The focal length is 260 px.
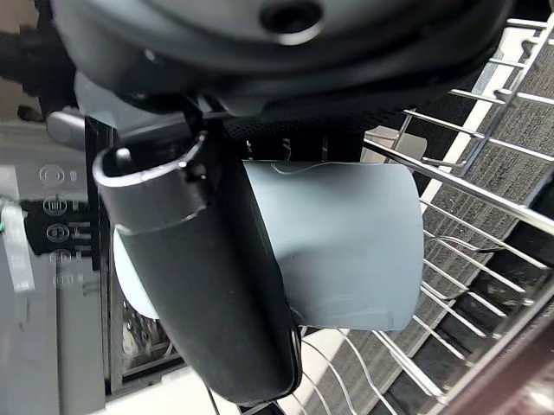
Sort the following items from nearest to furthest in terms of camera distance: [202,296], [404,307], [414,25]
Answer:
[414,25]
[202,296]
[404,307]

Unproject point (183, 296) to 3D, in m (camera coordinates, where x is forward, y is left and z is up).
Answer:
(0.066, 0.024, -0.020)

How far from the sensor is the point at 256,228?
2.72 inches

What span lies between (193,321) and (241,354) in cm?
1.8

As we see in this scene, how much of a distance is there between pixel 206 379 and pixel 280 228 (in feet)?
0.176

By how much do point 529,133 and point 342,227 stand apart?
0.695 metres

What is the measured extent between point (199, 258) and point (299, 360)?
0.173 ft

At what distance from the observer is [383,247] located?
8.8cm

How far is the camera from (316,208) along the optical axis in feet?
0.295

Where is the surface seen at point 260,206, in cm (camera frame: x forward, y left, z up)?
(8.9, 0.6, 0.3)

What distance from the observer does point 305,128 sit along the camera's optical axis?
0.281 feet

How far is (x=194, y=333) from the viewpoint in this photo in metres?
0.073

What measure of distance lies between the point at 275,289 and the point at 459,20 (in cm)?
7.1

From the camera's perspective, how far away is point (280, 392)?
3.20 inches

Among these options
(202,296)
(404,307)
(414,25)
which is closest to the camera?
(414,25)

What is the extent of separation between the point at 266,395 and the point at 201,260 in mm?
53

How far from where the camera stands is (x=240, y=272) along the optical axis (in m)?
0.067

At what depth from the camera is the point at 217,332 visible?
73mm

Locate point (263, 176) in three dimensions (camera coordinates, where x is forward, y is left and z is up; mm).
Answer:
(93, 5, 14)

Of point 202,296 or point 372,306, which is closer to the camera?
point 202,296

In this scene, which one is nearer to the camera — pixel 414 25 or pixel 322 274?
pixel 414 25

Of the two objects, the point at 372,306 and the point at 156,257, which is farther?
the point at 372,306

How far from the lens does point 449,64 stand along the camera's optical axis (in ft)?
0.160
